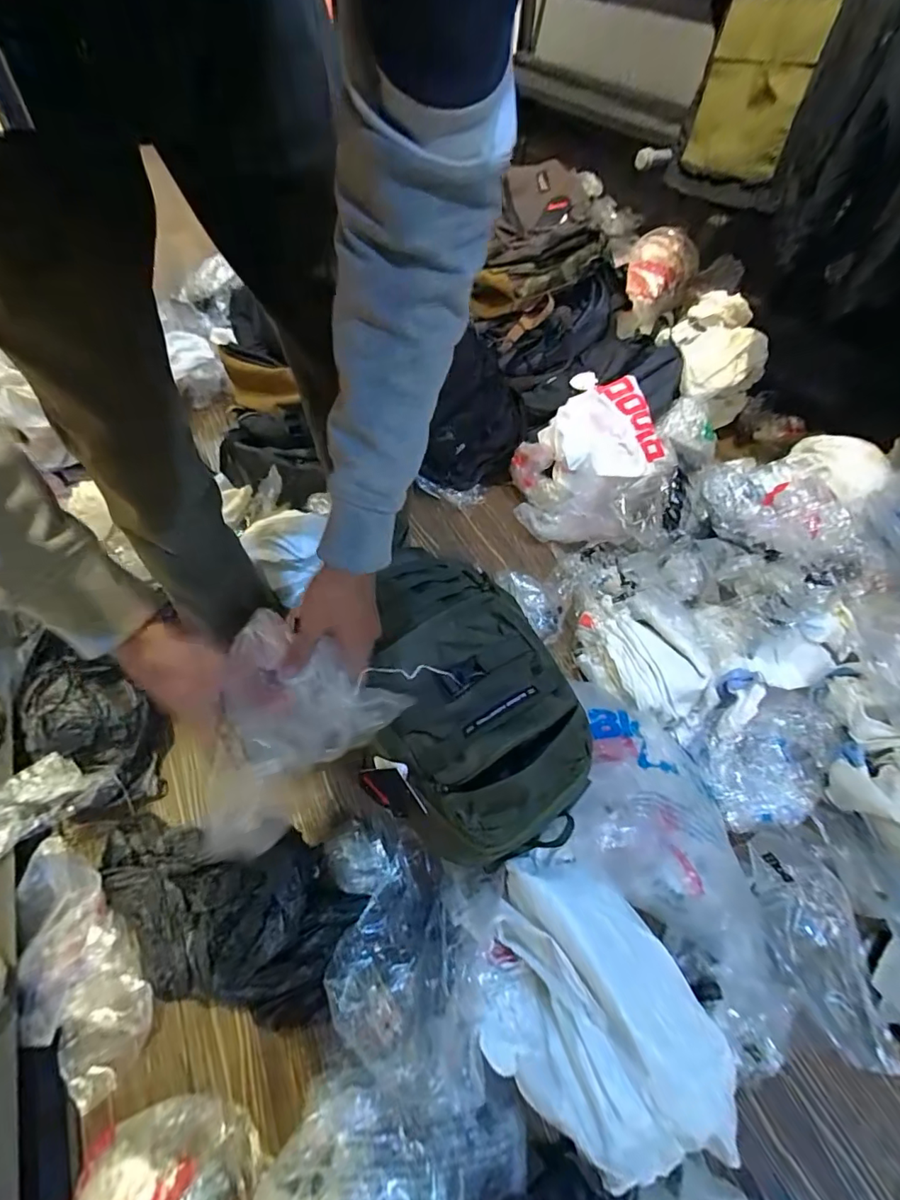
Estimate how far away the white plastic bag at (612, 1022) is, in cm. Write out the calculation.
Edge pixels: (524, 859), (730, 1165)
True span ≈ 39.6 cm
Span in pixels = sqrt((730 - 524)^2 + (1165 - 859)^2) = 369 px
Focal length ≈ 500 px
Depth = focal length * true span / span in pixels = 500 * 39.6 / 369 = 53.7 cm
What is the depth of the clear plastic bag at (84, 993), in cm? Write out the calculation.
Edge pixels: (84, 855), (83, 1116)
True span ≈ 32.1 cm
Span in pixels = sqrt((84 - 83)^2 + (1116 - 855)^2) = 261 px
Depth = focal length * true span / span in pixels = 500 * 32.1 / 261 = 61.5 cm
